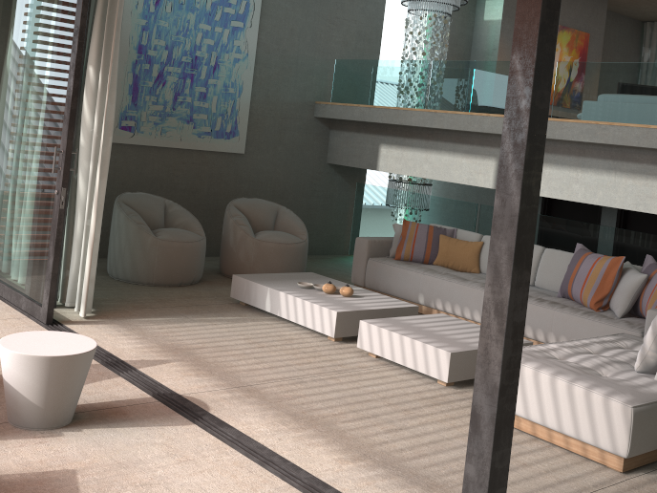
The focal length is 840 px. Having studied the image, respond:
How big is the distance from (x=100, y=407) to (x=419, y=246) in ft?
14.3

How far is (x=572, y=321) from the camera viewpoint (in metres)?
6.70

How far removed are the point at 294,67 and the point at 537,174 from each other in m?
7.40

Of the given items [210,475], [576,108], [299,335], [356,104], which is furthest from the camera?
[356,104]

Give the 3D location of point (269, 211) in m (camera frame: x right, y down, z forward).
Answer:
(-0.64, -0.38, 9.23)

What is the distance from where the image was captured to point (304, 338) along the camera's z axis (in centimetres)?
665

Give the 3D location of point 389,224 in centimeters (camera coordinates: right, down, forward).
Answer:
(77, -29, 1073)

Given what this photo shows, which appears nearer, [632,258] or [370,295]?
[370,295]

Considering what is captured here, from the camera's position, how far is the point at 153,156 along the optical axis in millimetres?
9290

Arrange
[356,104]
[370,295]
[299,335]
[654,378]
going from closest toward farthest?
[654,378] < [299,335] < [370,295] < [356,104]

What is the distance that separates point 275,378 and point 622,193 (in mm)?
3915

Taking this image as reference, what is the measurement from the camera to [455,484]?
418cm

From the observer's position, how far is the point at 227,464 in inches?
165

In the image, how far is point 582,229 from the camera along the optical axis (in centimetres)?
857

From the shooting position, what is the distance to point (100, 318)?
21.6ft

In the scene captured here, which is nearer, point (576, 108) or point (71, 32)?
point (71, 32)

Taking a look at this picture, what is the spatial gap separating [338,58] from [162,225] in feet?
11.8

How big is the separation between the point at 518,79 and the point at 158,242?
528 centimetres

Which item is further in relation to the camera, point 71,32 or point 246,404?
point 71,32

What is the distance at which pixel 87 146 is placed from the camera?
21.5 feet

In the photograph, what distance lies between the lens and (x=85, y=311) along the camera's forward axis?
650cm

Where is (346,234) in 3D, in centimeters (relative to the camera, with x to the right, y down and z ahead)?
(24, -16, 1131)

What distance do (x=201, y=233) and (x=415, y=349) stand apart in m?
3.26
